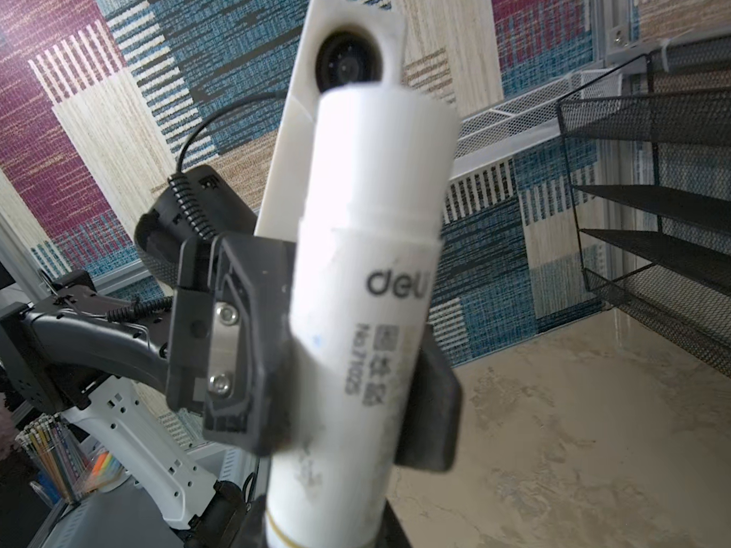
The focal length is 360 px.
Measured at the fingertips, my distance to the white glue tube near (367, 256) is 7 cm.
